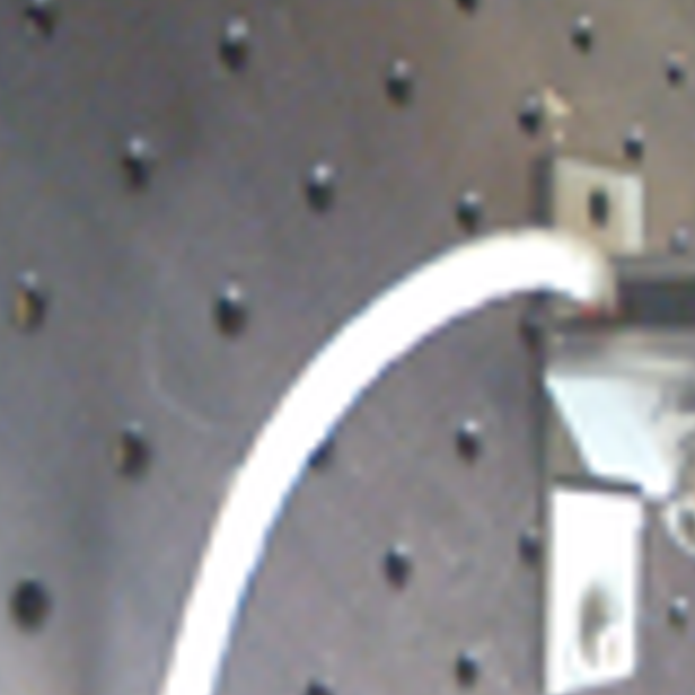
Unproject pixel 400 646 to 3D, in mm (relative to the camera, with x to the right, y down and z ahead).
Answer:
(10, 43, 173)

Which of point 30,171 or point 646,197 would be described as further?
point 646,197

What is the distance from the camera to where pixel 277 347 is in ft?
0.53

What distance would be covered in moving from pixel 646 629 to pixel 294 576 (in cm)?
9.9

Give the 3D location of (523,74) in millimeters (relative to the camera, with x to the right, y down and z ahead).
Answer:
(38, -44, 194)

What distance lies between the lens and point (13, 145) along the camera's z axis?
0.449ft

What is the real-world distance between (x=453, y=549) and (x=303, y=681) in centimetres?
3.8

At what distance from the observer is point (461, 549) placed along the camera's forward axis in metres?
0.18

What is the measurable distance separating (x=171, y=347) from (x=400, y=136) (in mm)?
56

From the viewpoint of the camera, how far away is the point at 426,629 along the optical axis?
17.7 centimetres

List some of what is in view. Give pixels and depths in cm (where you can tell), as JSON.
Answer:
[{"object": "cable", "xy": [285, 461]}, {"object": "fixture", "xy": [602, 567], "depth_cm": 19.9}]

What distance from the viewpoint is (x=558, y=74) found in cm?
20.0

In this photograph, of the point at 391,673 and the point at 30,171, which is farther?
the point at 391,673

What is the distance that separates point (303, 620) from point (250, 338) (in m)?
0.04

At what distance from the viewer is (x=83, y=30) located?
143mm

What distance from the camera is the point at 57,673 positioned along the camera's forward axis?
138 mm

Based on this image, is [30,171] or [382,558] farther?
[382,558]

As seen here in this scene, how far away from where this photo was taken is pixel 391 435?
173mm
